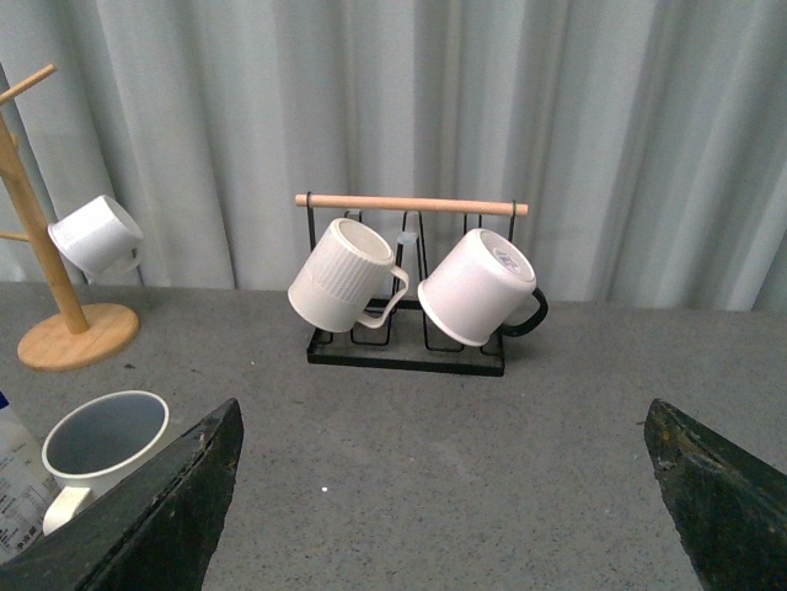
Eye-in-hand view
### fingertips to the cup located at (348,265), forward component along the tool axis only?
Roughly 14.1 in.

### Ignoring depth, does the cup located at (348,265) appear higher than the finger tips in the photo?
Yes.

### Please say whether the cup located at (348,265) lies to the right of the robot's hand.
No.

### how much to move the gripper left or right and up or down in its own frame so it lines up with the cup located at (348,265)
2.1 in to the left and 5.5 in down.

